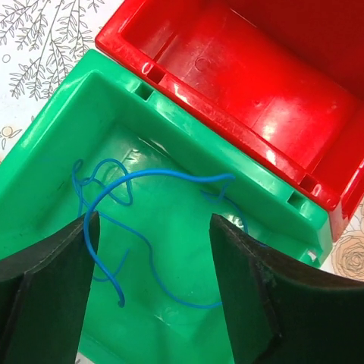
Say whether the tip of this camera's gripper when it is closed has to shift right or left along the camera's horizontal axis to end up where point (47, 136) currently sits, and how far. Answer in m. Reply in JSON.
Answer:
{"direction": "left", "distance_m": 0.050}

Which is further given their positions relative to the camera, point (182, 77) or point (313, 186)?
point (182, 77)

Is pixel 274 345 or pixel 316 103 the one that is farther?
pixel 316 103

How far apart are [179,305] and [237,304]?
0.388 ft

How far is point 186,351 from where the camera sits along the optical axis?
0.630 feet

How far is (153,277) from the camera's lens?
0.210 m

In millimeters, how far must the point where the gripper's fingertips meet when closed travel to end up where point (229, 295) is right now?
52

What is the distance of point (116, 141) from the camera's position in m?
0.213

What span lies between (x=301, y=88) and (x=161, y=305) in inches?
7.54

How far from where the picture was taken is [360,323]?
0.159 feet

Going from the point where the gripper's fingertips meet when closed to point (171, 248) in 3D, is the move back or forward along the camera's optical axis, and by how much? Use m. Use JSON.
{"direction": "forward", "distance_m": 0.064}

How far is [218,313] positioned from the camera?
211mm

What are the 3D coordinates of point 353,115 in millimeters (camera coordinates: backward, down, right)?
(-230, -50, 126)

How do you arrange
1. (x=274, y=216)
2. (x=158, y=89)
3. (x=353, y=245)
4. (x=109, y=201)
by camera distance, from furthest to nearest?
(x=353, y=245) > (x=109, y=201) > (x=274, y=216) > (x=158, y=89)

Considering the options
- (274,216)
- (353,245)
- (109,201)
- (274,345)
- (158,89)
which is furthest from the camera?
(353,245)

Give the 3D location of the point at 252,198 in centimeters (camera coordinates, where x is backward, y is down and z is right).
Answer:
(-17.5, 1.0, 4.0)

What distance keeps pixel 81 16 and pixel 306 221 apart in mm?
211

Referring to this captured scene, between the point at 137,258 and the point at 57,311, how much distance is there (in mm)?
122

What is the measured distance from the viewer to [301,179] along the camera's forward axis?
0.146m

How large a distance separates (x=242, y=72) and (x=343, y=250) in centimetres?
15.2

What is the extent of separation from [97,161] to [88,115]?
0.056m

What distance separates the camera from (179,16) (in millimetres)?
200

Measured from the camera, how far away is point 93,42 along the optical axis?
21.9 cm

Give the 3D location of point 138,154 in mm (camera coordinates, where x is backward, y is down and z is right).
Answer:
(-215, -20, -32)

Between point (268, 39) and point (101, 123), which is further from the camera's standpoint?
point (268, 39)

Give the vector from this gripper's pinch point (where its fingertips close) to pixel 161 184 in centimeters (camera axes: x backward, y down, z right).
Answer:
(-6.7, -1.7, -0.1)

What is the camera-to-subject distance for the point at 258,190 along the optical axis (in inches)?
5.86
